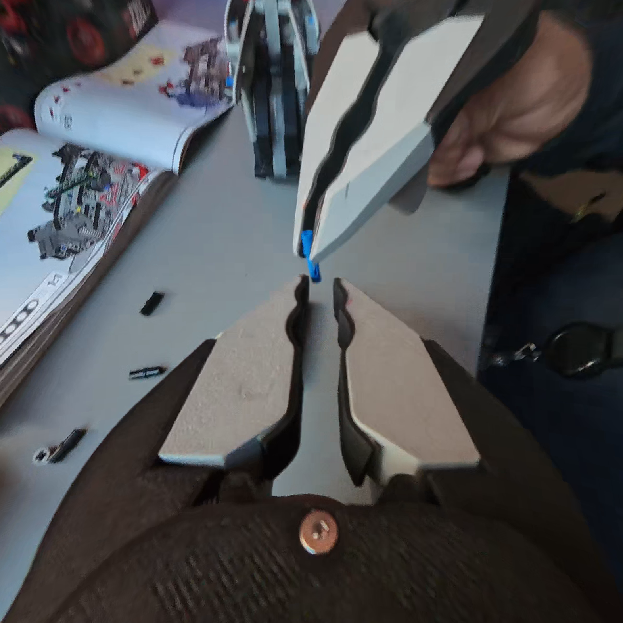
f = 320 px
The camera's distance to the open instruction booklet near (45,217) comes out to 22 cm.
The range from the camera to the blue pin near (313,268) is 14 cm.
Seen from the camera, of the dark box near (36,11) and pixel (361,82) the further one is the dark box near (36,11).
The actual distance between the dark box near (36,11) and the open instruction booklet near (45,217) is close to 16 cm.
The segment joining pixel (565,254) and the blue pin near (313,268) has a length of 28 cm.
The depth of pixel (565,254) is 29 cm.
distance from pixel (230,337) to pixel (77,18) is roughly 34 cm
